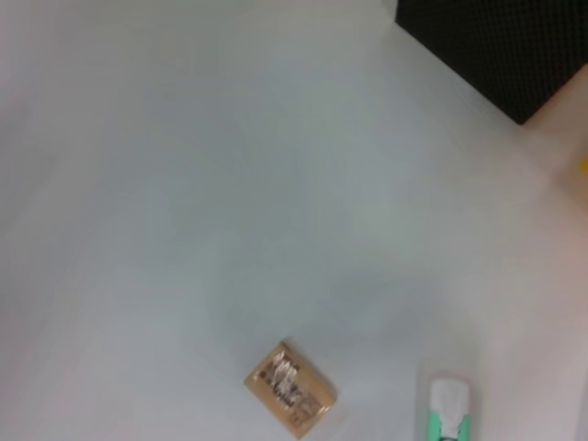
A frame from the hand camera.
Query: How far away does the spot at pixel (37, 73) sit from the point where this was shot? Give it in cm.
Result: About 25.9 cm.
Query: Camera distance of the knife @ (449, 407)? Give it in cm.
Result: It's about 22.2 cm away.
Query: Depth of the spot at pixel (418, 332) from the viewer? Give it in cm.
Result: Close to 22.8 cm.
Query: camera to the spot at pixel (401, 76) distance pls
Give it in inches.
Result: Maybe 9.5 in.
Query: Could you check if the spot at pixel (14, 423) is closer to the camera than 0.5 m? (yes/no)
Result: yes
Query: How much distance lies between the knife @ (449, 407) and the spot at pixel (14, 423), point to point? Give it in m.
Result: Just about 0.183 m.
